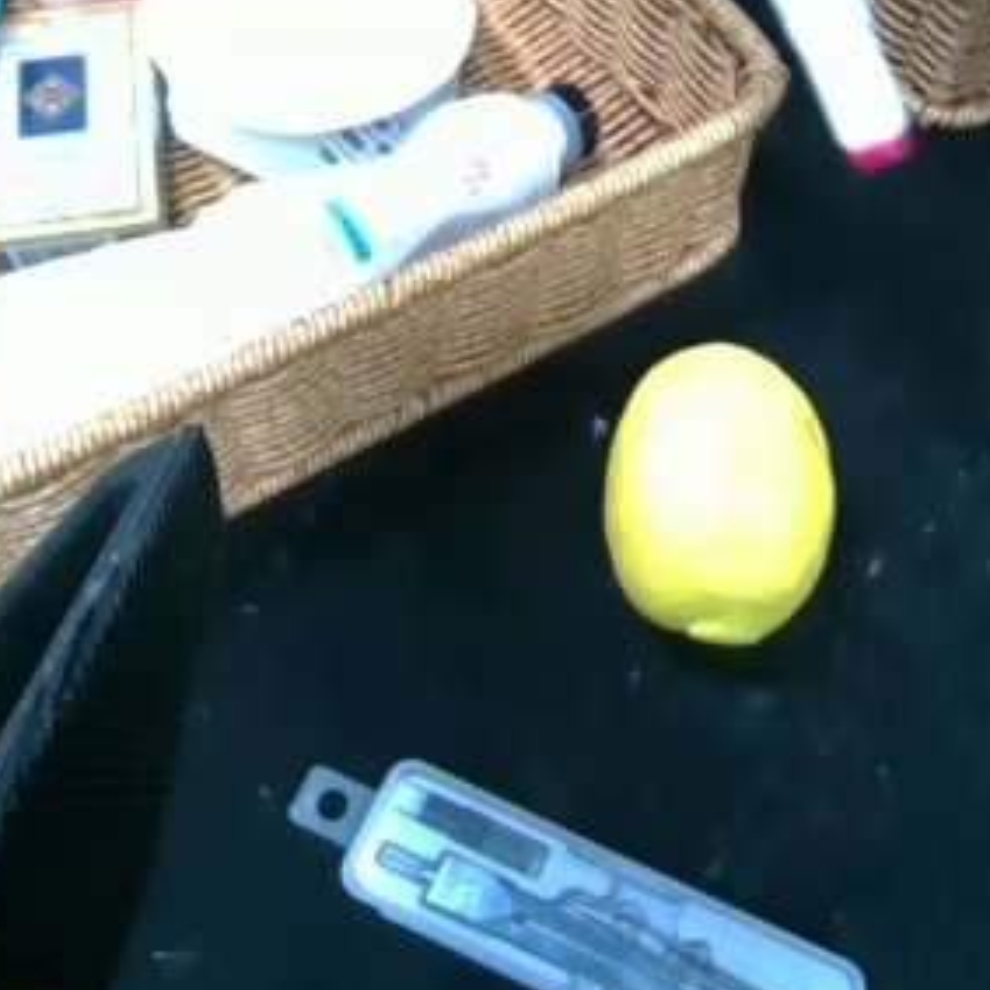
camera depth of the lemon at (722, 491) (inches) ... 10.9
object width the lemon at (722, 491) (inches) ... 2.3
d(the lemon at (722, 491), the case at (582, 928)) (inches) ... 4.4
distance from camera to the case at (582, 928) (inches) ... 10.6
